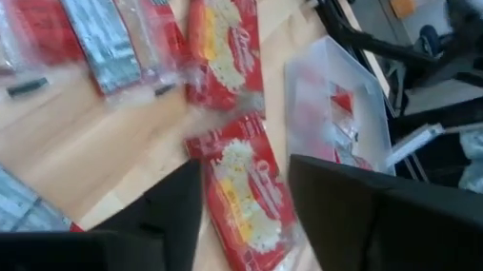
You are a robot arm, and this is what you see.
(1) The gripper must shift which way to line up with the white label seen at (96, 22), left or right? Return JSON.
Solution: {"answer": "left"}
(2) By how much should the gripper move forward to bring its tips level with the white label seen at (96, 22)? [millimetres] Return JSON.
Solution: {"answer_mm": 159}
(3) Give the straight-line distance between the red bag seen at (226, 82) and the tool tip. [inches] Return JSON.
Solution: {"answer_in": 9.1}
